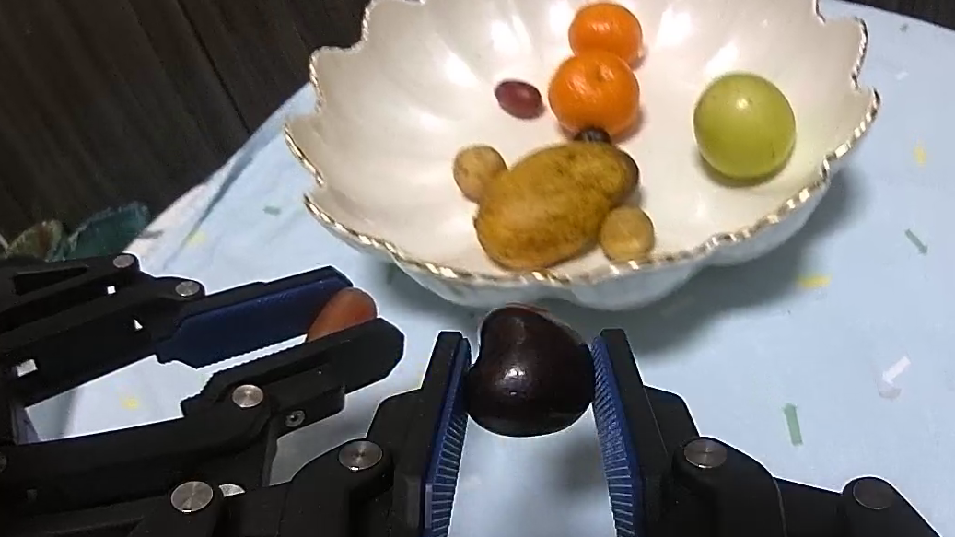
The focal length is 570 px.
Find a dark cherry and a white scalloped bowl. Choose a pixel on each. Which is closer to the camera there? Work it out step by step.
Dark cherry: pixel (528, 384), depth ~ 10.6 cm
White scalloped bowl: pixel (400, 101), depth ~ 32.8 cm
Compare the depths: 10.6 < 32.8
Closer: dark cherry
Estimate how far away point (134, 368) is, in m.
0.245
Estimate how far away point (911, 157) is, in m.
0.253
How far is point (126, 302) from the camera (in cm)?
11.9
